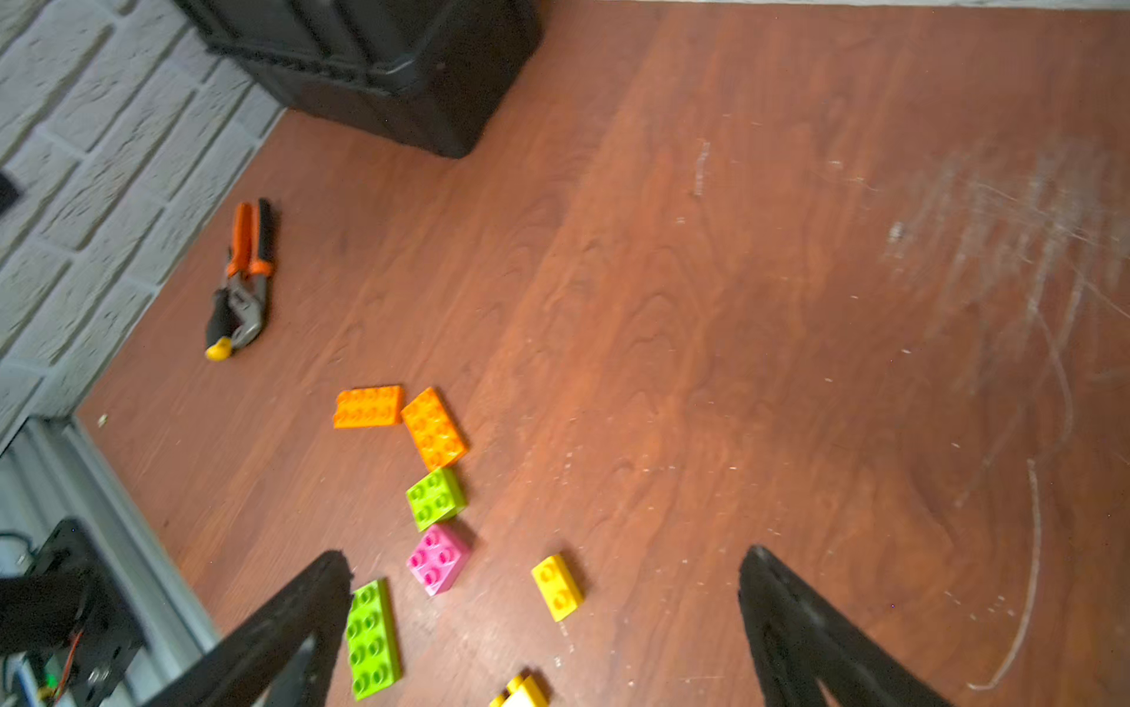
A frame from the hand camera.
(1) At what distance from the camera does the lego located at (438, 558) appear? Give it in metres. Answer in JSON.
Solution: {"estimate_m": 0.287}
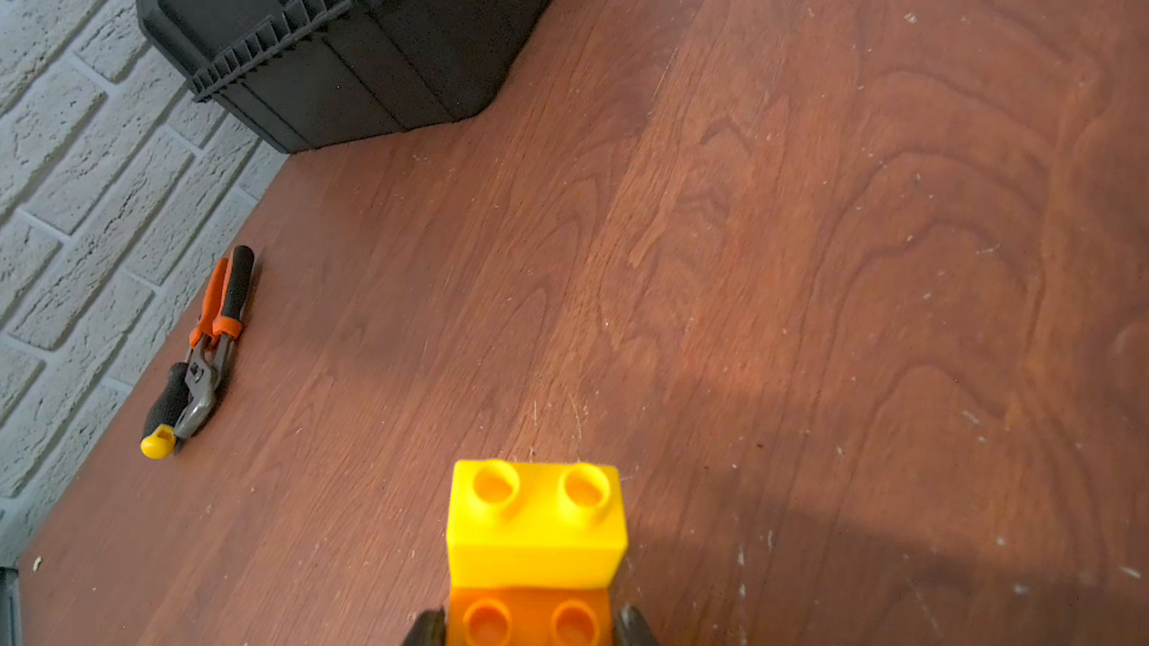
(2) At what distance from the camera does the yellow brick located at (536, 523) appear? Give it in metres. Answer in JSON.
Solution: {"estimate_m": 0.086}
